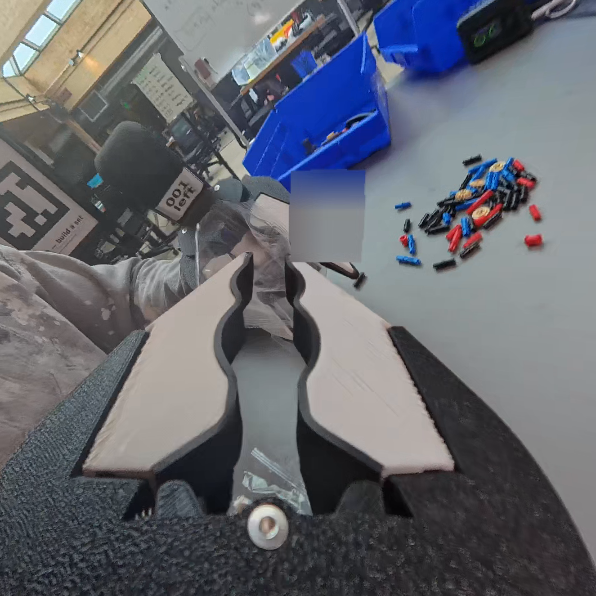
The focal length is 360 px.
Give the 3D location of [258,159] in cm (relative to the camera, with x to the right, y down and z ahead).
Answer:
(-7.1, -23.3, 59.7)

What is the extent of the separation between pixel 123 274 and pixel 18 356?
0.633 ft

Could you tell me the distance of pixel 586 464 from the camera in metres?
0.166

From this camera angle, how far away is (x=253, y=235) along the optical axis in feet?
0.900

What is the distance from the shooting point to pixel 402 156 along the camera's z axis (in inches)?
18.44

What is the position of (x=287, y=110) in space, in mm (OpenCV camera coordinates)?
(-29, -389, 742)

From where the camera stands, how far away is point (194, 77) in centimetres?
221.3

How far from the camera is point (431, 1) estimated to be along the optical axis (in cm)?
51.0

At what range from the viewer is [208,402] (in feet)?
0.243

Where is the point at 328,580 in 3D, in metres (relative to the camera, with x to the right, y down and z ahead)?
(0.003, 0.036, 0.047)

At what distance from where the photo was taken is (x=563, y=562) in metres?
0.055

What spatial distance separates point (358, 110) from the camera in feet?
2.344

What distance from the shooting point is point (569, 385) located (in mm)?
190

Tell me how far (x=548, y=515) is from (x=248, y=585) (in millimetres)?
48

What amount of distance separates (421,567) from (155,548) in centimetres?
3.6
